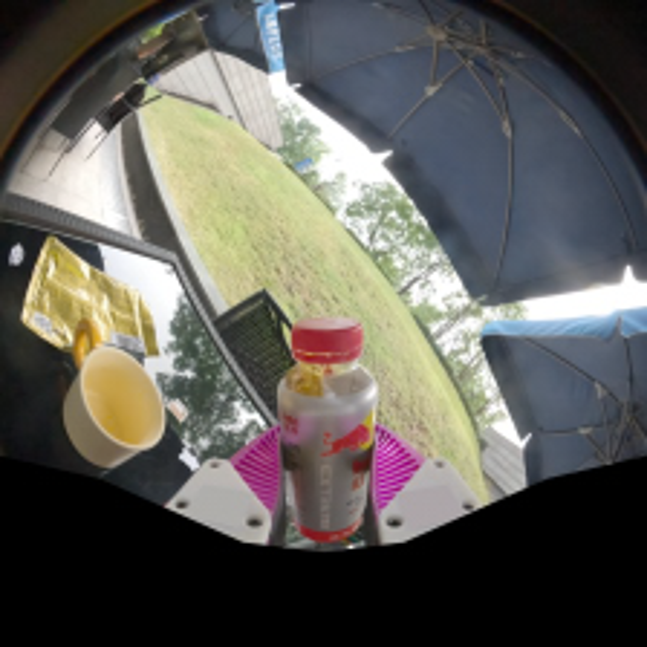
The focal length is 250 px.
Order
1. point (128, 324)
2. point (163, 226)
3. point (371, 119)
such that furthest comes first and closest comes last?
point (163, 226) > point (371, 119) > point (128, 324)

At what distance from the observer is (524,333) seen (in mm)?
1120

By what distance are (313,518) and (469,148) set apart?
168.6 centimetres

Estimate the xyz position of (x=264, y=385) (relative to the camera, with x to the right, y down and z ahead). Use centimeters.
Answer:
(-20.0, 21.0, 81.6)

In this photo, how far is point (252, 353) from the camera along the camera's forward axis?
32.40 inches

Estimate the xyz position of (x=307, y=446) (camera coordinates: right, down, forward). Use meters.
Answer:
(-0.008, 0.057, 0.107)

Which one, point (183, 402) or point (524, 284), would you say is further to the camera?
point (524, 284)

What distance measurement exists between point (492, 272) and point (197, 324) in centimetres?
168.0

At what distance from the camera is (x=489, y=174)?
3.314ft

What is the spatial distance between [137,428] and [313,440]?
0.18 metres

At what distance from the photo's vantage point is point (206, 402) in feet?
1.28

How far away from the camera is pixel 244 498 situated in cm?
7.2

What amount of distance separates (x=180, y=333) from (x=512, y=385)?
209.1cm

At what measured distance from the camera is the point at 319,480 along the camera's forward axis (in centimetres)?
11.0

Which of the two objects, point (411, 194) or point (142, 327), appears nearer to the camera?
point (142, 327)

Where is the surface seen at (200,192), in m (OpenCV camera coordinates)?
(-1.751, -1.859, 2.922)

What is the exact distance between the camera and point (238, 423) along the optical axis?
0.45 metres

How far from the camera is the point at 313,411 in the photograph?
0.10 m

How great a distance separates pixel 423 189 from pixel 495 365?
1360 mm

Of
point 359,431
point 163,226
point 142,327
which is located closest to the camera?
point 359,431

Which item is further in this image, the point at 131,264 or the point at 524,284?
the point at 524,284

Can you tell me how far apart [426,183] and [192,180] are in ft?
10.51

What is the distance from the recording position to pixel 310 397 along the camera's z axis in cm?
10.8
